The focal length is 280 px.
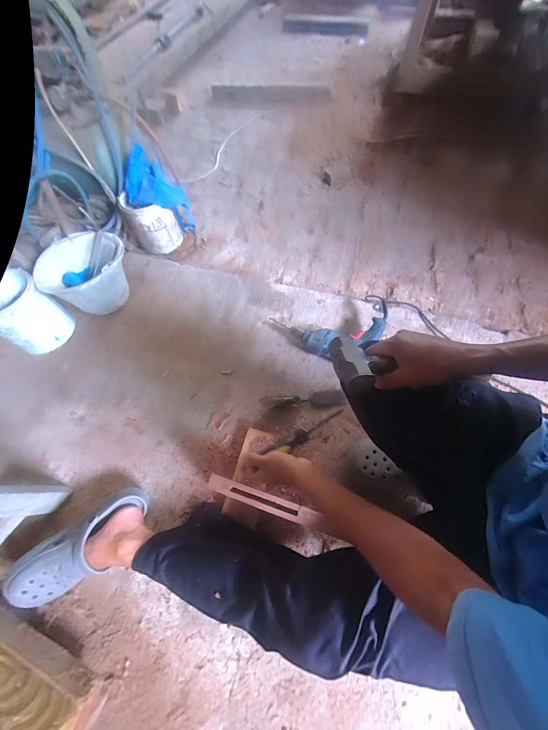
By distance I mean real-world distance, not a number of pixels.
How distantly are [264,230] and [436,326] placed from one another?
784 mm

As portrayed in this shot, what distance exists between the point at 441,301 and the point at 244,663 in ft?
3.611

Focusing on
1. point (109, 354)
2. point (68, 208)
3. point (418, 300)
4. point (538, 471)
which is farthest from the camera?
point (68, 208)

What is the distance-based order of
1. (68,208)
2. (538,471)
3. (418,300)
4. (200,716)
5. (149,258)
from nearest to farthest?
(538,471), (200,716), (418,300), (149,258), (68,208)

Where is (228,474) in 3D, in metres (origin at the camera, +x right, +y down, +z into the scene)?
(-0.112, 0.274, 0.689)

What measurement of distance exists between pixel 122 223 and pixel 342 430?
116.8 cm

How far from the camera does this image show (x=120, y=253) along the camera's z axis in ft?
2.798

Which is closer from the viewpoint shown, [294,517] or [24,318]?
[294,517]

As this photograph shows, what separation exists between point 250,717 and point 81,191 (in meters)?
1.555

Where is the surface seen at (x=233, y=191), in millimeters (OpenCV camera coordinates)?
(-194, -838, 1331)

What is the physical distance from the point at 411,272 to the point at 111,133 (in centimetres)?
121.6

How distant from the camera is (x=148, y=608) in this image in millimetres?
578

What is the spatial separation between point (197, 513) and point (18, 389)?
688 mm

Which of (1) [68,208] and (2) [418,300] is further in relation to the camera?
(1) [68,208]

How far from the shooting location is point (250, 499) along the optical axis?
1.776ft

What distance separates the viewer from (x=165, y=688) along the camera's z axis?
0.522 metres

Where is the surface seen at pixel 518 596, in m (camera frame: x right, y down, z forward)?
(0.310, 0.293, 0.350)

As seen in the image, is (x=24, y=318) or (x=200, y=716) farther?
(x=24, y=318)

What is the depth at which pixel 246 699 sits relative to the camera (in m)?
0.510

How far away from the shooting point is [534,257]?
105.9cm

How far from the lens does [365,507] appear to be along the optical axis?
0.390 m

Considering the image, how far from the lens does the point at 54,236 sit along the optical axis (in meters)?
0.949

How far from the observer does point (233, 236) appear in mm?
1159
